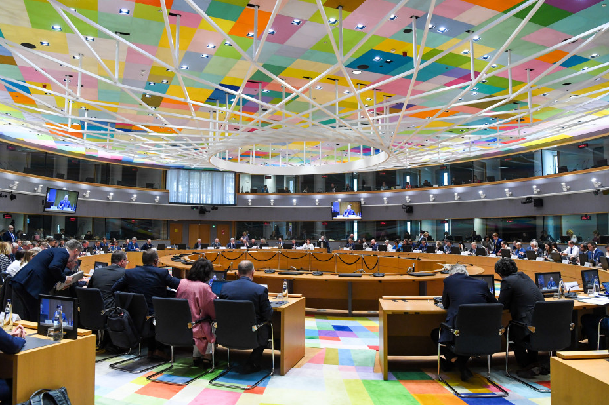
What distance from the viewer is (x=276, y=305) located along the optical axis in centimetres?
491

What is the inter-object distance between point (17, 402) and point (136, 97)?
24.1 feet

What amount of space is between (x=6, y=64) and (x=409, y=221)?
18.4m

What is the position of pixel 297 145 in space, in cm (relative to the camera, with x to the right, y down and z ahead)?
(-32, -265, 1834)

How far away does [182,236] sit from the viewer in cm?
2341

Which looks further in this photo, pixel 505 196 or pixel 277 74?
pixel 505 196

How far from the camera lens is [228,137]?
12.4m

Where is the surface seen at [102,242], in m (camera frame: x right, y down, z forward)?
(-9.13, 1.79, 17.89)

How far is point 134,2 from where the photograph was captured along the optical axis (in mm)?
6741

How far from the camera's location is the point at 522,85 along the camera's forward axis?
35.7 feet

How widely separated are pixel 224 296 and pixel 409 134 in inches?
457

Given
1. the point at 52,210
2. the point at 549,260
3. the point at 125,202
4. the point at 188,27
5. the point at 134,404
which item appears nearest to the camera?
the point at 134,404

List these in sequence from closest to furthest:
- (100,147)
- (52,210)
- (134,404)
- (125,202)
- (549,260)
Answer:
(134,404)
(549,260)
(100,147)
(52,210)
(125,202)

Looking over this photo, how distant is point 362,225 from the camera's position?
75.7 feet

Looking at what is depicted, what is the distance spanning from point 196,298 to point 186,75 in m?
4.46

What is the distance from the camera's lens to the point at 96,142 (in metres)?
14.3

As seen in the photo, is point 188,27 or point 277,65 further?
point 277,65

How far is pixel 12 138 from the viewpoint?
16.8 meters

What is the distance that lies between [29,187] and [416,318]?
17946mm

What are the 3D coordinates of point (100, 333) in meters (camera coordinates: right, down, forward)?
(-2.86, 1.85, 5.56)

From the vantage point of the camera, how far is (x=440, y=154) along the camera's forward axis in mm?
18882

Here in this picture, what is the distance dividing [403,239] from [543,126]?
9010 millimetres

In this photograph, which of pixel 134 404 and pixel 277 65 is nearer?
pixel 134 404
